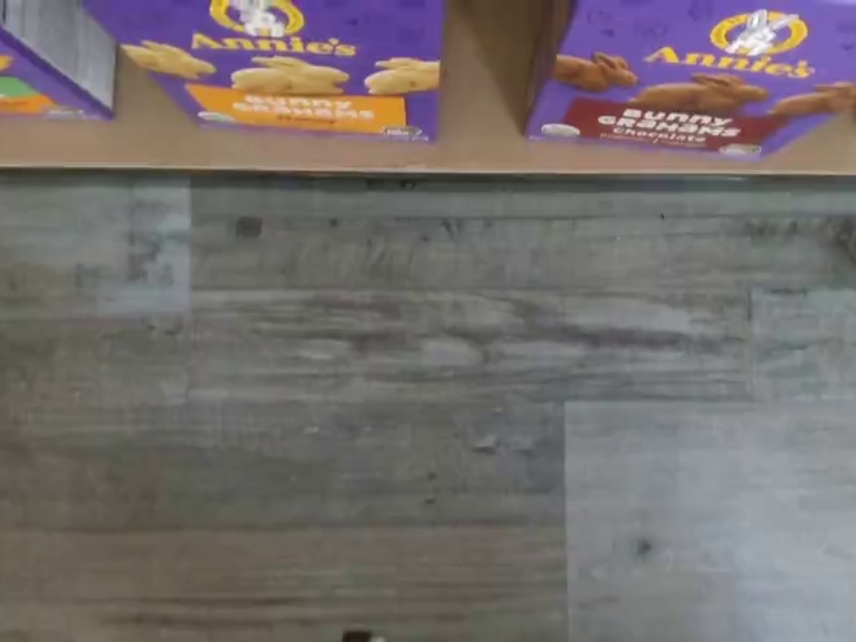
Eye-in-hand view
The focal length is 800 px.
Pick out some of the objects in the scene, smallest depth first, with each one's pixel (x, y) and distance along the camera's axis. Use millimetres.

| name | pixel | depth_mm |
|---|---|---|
| purple cracker box | [733, 78] | 345 |
| purple cracker box | [357, 67] | 348 |
| purple cracker box | [56, 62] | 392 |

